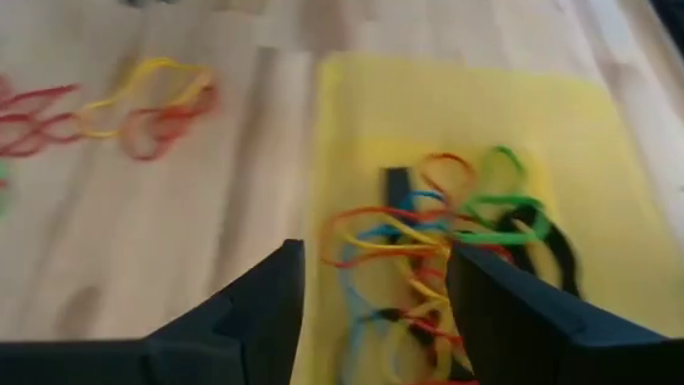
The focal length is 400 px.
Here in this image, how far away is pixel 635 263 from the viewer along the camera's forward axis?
0.261m

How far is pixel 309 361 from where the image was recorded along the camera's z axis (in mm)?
213

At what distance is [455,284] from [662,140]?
1.115ft

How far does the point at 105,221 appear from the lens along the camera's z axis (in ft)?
0.783

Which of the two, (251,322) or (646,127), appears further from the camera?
(646,127)

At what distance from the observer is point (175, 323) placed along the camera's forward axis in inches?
2.48

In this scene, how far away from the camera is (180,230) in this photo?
241mm

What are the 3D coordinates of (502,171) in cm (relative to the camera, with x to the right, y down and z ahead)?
(11.6, -1.6, 28.6)

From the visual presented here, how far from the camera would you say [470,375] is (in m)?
0.201

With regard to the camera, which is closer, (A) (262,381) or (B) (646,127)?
(A) (262,381)

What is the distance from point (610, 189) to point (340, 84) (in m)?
0.207

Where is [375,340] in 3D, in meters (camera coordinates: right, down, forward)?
(0.019, 0.083, 0.222)

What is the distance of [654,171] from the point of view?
30.9 cm

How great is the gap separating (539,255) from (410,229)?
82 millimetres

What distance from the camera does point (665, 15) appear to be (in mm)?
415

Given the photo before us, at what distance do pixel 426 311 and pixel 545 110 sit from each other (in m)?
0.167

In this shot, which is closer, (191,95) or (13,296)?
(13,296)

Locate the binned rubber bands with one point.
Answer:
(441, 252)
